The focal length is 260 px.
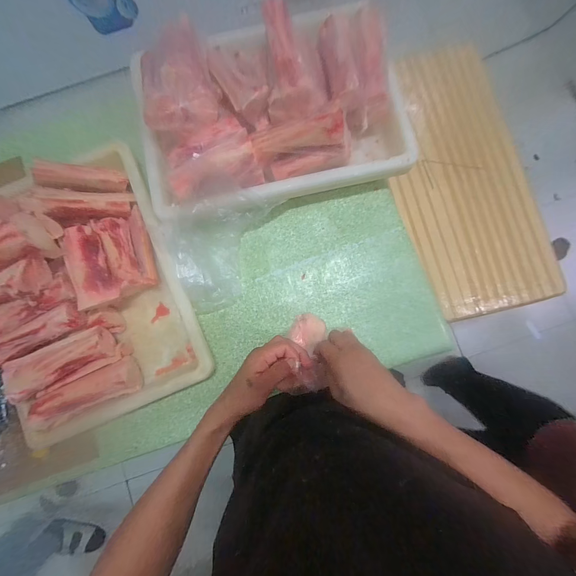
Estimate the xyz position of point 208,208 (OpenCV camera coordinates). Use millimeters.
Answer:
(-173, -172, 562)

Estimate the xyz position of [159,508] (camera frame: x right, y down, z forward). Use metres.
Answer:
(-0.148, 0.254, 0.299)

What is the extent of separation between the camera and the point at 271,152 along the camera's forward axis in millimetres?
575

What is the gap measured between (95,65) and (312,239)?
233.6cm

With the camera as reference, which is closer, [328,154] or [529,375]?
[328,154]

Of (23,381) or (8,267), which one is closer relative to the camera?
(8,267)

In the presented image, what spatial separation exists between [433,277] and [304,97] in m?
0.604

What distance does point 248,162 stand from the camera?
0.557 meters

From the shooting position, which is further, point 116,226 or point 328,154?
point 116,226

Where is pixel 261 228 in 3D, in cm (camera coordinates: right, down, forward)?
(-6.8, -15.2, 65.9)

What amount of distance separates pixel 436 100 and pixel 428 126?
0.351 feet

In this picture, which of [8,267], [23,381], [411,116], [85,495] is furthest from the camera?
[85,495]

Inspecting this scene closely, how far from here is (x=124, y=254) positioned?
0.612 m

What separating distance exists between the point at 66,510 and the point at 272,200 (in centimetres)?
181.5

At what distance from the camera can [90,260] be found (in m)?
0.571

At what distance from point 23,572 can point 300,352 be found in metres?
1.750

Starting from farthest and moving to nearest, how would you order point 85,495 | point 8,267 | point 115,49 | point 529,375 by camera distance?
point 115,49 → point 529,375 → point 85,495 → point 8,267

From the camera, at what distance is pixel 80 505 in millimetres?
1328

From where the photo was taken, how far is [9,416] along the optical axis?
0.602 m

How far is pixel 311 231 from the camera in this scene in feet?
2.144

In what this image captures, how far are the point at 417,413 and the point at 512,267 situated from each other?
0.785 metres

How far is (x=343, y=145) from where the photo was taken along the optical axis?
0.538 meters

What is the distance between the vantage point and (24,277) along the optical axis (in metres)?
0.490
